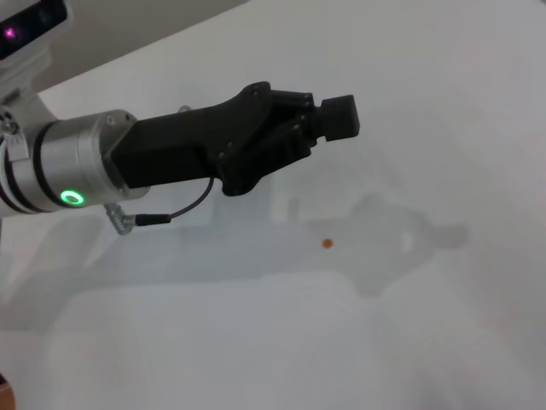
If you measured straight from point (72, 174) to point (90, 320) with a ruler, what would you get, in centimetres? I'd say 20.6cm.
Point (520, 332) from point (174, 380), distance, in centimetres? Roughly 26.3cm.
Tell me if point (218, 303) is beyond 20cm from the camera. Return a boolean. true
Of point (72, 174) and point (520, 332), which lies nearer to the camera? Point (72, 174) sits closer.
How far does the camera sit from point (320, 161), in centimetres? The depth is 51.6cm.
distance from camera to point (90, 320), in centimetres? It's about 47.1cm away.
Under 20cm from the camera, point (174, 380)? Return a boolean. false
